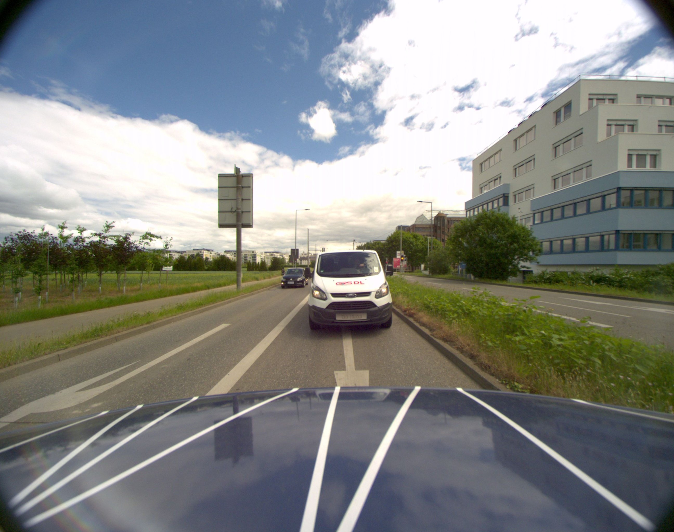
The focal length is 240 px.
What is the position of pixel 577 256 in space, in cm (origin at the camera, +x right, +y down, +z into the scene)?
(2387, -122, 2363)

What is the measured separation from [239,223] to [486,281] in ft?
63.0

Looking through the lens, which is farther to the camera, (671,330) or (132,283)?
(132,283)

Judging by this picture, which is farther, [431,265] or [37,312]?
[431,265]

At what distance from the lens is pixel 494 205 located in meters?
36.3

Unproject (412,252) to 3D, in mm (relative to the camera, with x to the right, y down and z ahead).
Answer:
(23465, -5204, 75075)

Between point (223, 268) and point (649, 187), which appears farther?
point (223, 268)

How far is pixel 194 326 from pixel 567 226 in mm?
33754

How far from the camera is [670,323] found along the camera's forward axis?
6.28m

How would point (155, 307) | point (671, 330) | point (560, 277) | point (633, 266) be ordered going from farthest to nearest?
point (633, 266) > point (560, 277) > point (155, 307) > point (671, 330)

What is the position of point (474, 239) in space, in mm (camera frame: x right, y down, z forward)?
(12181, -2590, 21093)

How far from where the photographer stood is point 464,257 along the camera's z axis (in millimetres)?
21122

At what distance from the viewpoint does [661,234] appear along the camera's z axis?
20368mm

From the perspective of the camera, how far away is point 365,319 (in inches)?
189

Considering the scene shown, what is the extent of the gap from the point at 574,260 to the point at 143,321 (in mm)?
34140

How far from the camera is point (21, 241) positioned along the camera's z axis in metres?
18.1

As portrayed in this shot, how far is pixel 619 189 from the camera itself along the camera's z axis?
66.6 ft

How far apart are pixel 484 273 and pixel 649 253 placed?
1445 centimetres

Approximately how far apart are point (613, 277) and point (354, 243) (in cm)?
3236

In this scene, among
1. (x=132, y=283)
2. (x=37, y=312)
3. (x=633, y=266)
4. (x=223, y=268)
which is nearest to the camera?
(x=37, y=312)

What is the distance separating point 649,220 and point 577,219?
4.43 meters

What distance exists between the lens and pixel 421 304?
729cm

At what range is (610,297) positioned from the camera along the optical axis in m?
10.2
